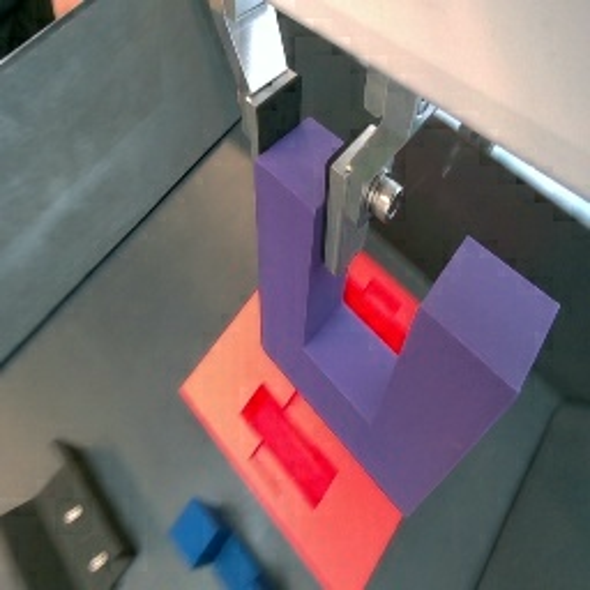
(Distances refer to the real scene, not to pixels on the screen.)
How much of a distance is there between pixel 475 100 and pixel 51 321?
21.68 inches

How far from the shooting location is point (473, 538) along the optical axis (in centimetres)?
37.2

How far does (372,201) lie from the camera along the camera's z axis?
0.11m

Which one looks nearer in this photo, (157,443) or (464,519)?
(464,519)

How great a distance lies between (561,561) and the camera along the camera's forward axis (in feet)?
1.06

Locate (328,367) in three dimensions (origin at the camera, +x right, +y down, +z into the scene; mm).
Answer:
(19, 26, 170)

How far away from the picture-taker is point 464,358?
0.334 feet

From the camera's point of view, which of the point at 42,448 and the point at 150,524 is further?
the point at 42,448

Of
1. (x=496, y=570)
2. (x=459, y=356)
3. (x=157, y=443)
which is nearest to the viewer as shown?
(x=459, y=356)

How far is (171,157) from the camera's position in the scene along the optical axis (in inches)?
21.42

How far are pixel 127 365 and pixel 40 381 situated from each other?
0.371ft

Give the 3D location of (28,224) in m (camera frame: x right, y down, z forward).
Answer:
(-0.338, -0.068, 0.463)

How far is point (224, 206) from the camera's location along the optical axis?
53.5cm

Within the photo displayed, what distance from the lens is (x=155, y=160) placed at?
53.3 cm

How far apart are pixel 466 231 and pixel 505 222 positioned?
43 millimetres

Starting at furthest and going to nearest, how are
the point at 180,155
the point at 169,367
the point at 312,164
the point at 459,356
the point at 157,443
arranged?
the point at 180,155 > the point at 169,367 > the point at 157,443 > the point at 312,164 > the point at 459,356

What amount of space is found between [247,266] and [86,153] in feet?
0.82

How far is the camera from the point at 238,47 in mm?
118

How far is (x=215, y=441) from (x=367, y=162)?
364 mm

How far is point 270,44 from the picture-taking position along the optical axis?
12.4 cm

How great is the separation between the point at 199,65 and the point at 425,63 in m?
0.56

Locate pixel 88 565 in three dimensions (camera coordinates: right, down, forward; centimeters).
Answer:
(-21.0, 21.4, 37.4)
